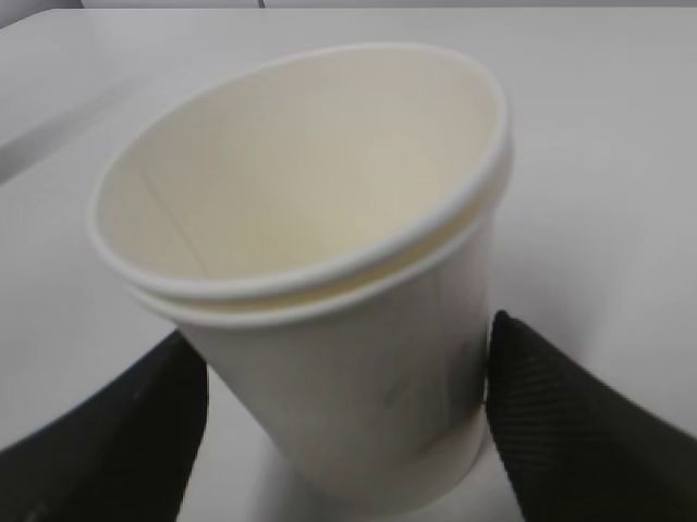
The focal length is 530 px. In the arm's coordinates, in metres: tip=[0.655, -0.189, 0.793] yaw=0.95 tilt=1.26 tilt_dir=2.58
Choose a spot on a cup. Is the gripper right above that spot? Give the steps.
Cup: at (328, 250)
Where the gripper would land: (366, 426)
Offset right in the image ~ -0.003 m
Offset up in the image ~ 0.028 m
Image right, in the arm's axes = (cos(yaw), sin(yaw)) = (cos(0.95), sin(0.95)) = (0.582, 0.813)
Image up, in the arm's axes = (-sin(yaw), cos(yaw)) = (-0.813, 0.582)
Move = offset right * image right + offset up * image up = -0.003 * (0.582, 0.813) + 0.028 * (-0.813, 0.582) = (-0.025, 0.014) m
Goal = tip + move = (0.655, -0.189) + (-0.025, 0.014) = (0.630, -0.175) m
Length of the move = sqrt((-0.025)**2 + 0.014**2) = 0.029 m
Lined up (within 0.02 m)? 0.029 >= 0.02, so no
